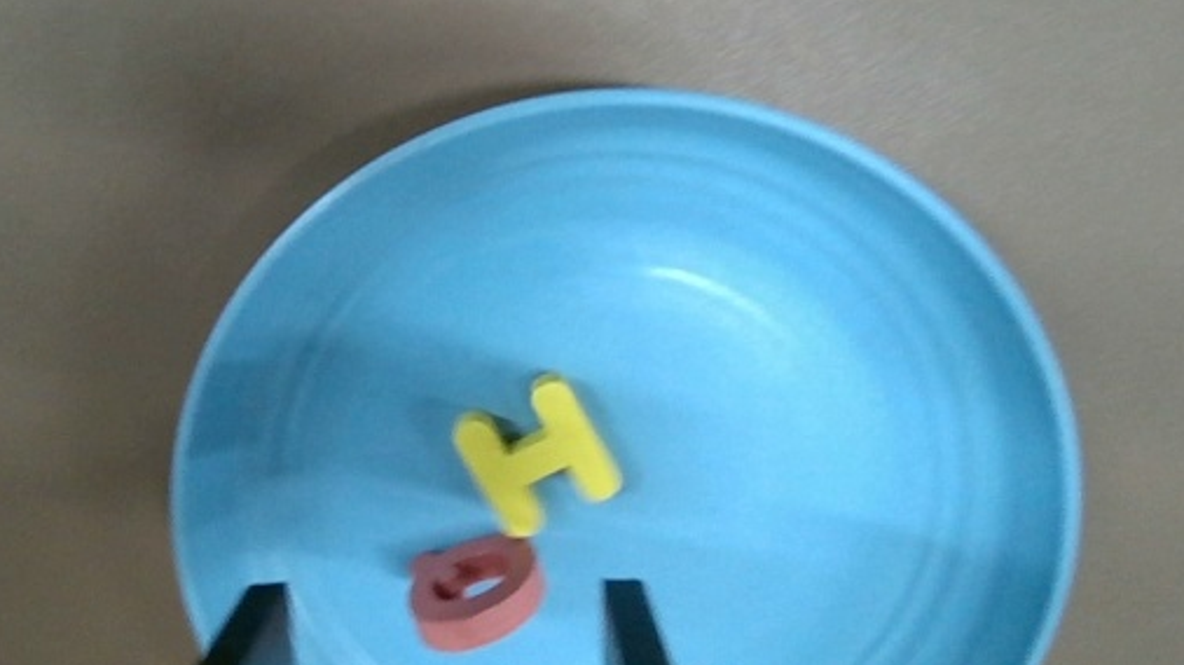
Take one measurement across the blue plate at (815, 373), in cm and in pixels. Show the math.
True span ≈ 19.1 cm
Edges: (178, 553), (1053, 361)
Apparent span = √((1053 - 178)² + (553 - 361)²) = 896 px
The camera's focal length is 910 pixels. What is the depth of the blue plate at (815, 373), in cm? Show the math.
Depth = focal length · true span / apparent span = 910 · 19.1 / 896 = 19.4 cm
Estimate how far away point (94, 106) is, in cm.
20.3
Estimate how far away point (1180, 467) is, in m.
0.214
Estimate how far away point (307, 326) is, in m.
0.201
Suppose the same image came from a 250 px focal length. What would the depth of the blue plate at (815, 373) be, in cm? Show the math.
Depth = focal length · true span / apparent span = 250 · 19.1 / 896 = 5.3 cm
